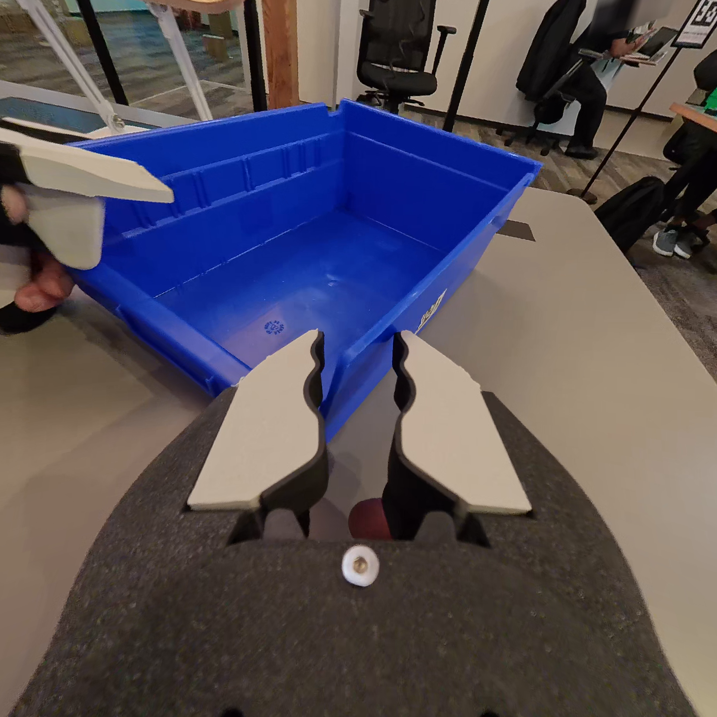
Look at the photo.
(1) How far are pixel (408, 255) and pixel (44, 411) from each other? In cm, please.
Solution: Close to 31.0 cm.
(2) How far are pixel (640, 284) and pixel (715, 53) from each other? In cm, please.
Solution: Close to 261.4 cm.
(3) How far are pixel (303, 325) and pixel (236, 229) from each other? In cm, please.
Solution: Close to 11.4 cm.
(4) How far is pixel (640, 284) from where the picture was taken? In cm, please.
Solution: Roughly 34.6 cm from the viewpoint.
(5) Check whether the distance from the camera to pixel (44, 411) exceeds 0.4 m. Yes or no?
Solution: no
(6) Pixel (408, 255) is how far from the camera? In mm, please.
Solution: It's about 319 mm away.
